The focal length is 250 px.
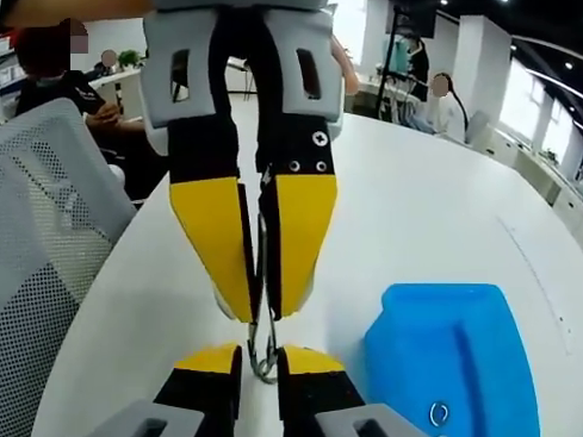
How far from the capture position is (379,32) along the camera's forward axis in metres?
3.039

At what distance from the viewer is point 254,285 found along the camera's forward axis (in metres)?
0.079

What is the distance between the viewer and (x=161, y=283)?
0.584 feet

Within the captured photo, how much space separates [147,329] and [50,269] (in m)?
0.121

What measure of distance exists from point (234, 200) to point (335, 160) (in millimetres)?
358

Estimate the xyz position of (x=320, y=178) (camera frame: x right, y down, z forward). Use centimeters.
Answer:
(0.9, -1.3, 8.1)

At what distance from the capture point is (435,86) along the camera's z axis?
5.699 ft

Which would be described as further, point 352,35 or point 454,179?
point 352,35

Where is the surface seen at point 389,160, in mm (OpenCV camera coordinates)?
(190, -113, 452)

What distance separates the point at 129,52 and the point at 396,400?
13.067 feet

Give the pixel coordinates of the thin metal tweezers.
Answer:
(273,328)

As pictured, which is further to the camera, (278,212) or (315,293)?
(315,293)

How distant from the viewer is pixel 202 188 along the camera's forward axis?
0.232ft

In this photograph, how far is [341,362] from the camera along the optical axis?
5.95 inches

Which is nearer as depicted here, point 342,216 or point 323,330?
point 323,330

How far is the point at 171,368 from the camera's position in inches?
5.02

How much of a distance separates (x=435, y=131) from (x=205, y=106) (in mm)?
2316

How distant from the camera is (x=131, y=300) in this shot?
15.9cm
